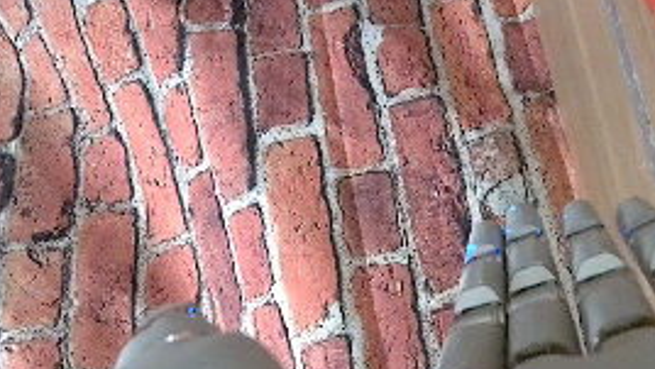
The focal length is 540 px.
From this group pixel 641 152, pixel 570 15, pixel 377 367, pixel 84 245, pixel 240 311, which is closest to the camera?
pixel 641 152

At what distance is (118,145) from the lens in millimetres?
750

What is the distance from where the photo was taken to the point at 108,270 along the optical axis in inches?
26.51

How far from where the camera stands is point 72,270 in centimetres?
67.2

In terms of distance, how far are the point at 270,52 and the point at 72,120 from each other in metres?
0.300

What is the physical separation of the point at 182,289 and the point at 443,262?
312 millimetres

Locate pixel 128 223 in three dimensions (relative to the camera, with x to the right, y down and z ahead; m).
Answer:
(-0.223, 0.046, 0.712)

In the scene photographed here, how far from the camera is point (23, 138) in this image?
2.561 feet

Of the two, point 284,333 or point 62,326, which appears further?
point 62,326

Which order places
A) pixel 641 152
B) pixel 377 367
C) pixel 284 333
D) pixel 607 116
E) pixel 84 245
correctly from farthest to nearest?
pixel 84 245 → pixel 284 333 → pixel 377 367 → pixel 607 116 → pixel 641 152

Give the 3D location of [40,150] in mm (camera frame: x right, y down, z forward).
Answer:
(-335, -33, 768)

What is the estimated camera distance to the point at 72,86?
788 millimetres

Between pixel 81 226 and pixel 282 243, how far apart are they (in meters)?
0.276

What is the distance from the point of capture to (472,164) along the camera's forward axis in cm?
53.5

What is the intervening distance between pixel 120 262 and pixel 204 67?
0.224m

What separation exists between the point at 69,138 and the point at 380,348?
49.3 cm

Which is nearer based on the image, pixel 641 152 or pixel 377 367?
pixel 641 152

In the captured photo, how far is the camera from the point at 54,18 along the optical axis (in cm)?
78.0

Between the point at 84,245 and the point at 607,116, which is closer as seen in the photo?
the point at 607,116

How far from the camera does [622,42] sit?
0.282m

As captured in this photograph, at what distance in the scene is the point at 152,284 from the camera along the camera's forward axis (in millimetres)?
669

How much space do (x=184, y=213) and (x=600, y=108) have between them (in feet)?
1.578

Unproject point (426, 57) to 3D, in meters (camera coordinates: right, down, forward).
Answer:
(0.113, -0.128, 0.600)
